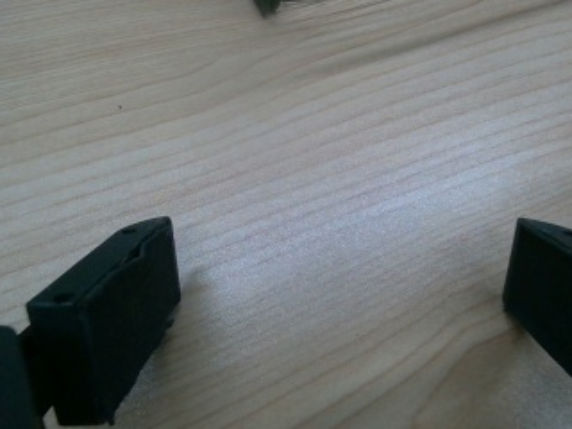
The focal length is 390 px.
Checking pixel (544, 63) against pixel (34, 265), the farther from the camera turns out to be pixel (544, 63).
The camera's distance to pixel (569, 159) comes out to 11.8 cm.
The estimated distance from pixel (226, 49) to pixel (569, 159) is 12.4 cm.
The camera's distance to pixel (342, 245) comes out to 10.8 cm.
The range from the camera to pixel (226, 49) is 14.6 cm.
The estimated distance from pixel (544, 63) to pixel (193, 381) is 15.8 cm.
